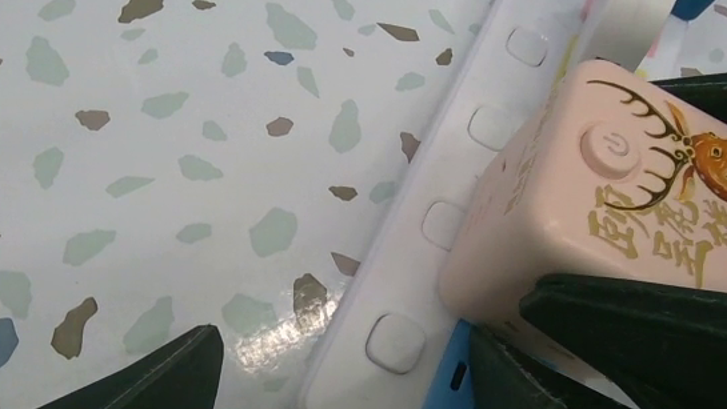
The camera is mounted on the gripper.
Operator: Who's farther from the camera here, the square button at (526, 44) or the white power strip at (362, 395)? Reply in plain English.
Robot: The square button is farther.
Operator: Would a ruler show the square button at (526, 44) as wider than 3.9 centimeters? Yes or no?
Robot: No
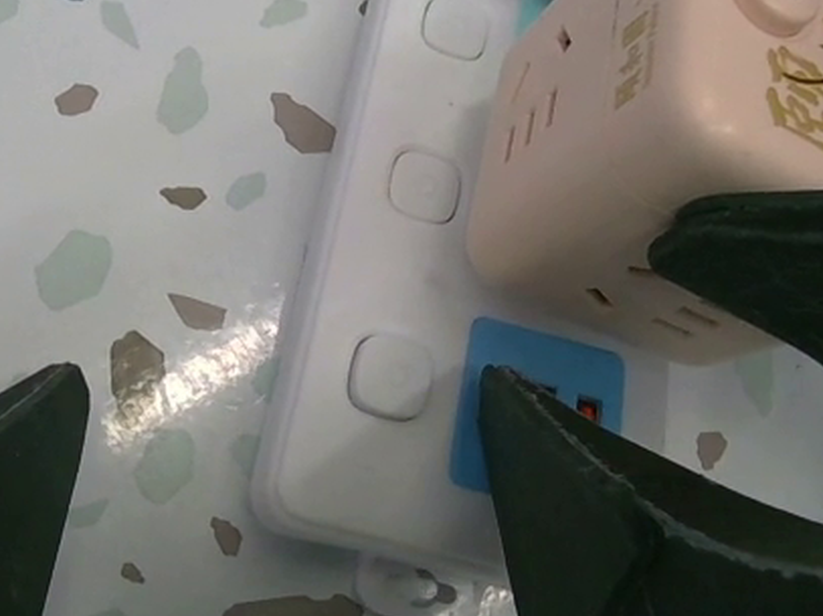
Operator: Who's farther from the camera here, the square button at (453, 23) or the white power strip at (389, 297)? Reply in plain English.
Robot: The square button is farther.
